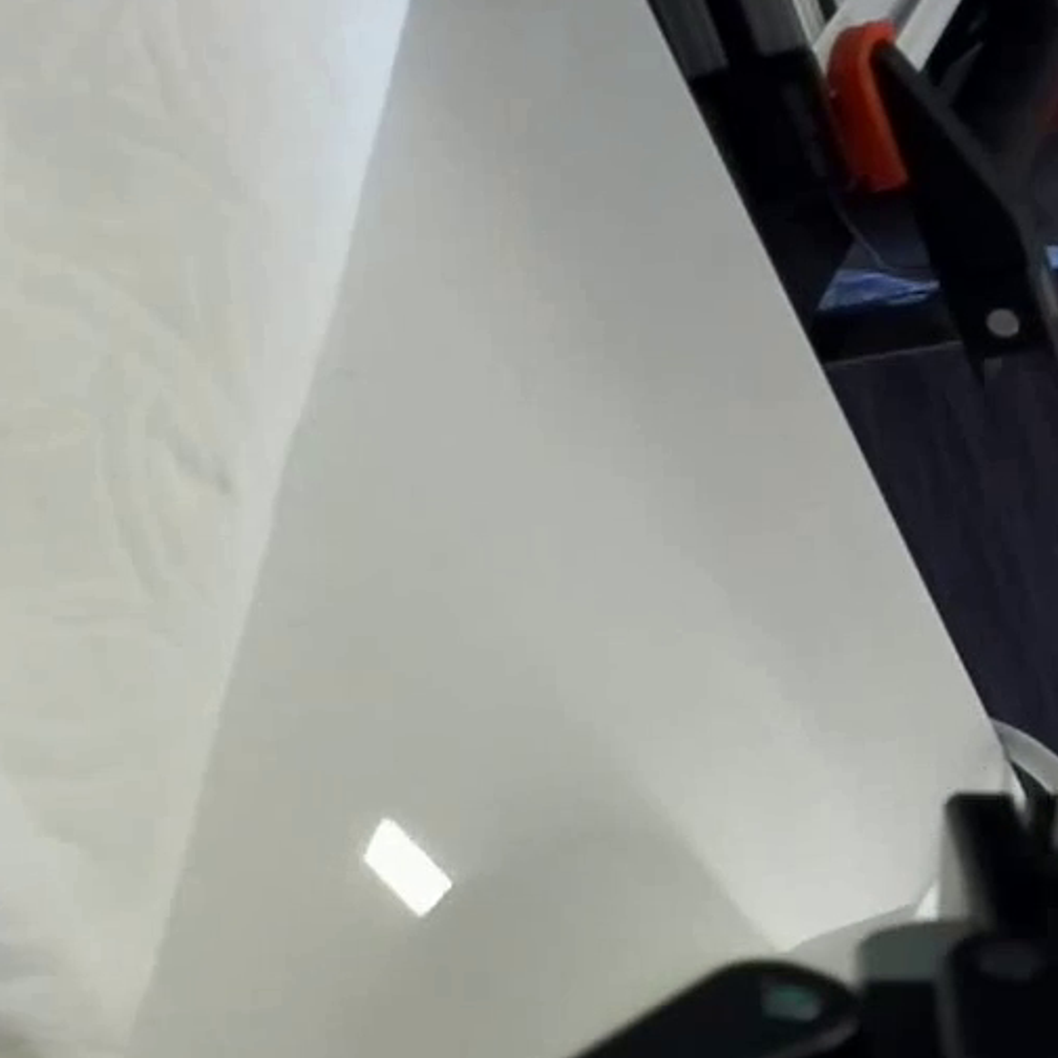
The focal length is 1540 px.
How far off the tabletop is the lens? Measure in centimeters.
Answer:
16.3
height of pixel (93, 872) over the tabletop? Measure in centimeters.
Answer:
1.7
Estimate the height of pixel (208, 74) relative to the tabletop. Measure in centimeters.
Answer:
1.8
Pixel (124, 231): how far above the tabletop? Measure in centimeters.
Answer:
1.6
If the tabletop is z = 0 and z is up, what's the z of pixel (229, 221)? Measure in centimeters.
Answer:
1.7
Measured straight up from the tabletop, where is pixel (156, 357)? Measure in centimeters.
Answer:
1.7
